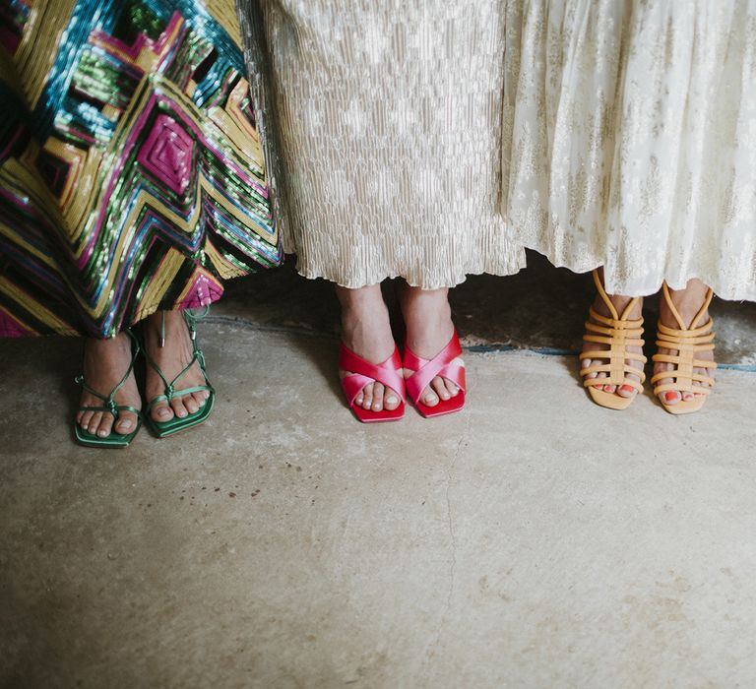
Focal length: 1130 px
### From the camera, how far is the tan caged sandal at (615, 352)? I need it in meters. Number only.
1.56

### Quick one: point (298, 324) nearer the lens than point (184, 114)?
no

### At what distance from the camera does the green strappy heel at (171, 385) appear? I need it in meters. Number only.
1.56

### how about point (75, 547), is it farther than 0.9 m from the camera
yes

